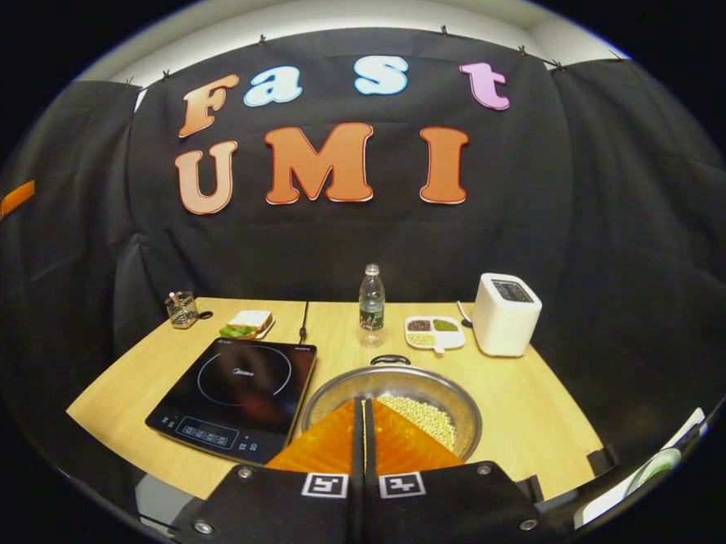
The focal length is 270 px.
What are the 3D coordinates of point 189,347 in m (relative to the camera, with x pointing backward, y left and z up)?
(-0.534, 0.441, -0.210)

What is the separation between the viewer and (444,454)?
7.6 cm

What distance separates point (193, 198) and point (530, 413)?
1.232 metres

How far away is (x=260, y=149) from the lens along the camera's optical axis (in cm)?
75.8

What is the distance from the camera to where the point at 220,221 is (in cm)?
84.1

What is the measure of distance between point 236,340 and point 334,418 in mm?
487

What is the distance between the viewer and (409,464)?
72mm

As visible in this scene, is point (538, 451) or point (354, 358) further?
point (354, 358)

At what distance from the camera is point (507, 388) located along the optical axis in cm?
41.9

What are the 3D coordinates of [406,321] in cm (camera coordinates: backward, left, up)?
(-68.5, -11.9, -14.9)

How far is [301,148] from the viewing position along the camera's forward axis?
0.754m

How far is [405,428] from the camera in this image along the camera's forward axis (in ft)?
0.332

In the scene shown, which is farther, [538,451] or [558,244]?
[558,244]

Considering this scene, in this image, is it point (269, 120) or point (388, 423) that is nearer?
point (388, 423)

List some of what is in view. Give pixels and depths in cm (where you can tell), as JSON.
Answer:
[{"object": "worktop", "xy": [539, 413], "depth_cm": 33.5}, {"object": "pot", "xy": [394, 387], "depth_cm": 40.4}, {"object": "induction cooktop", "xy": [236, 398], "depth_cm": 33.9}, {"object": "water bottle", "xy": [371, 305]}, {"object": "divided dish", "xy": [435, 332], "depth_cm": 62.5}, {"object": "white toaster", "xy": [505, 314], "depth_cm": 48.8}]

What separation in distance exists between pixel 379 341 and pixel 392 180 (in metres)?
0.552

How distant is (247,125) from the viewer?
73.1 cm

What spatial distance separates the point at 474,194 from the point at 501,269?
323 millimetres
